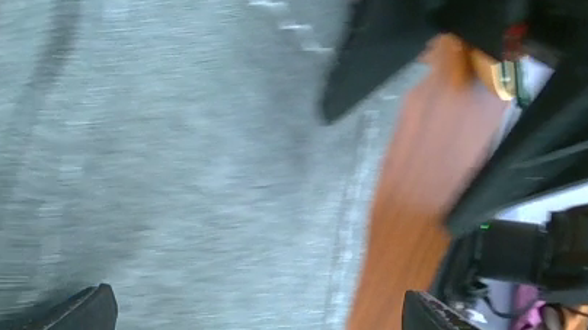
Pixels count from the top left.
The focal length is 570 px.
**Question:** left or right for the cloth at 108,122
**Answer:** Left

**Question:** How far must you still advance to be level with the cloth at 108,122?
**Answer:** Around 0.045 m

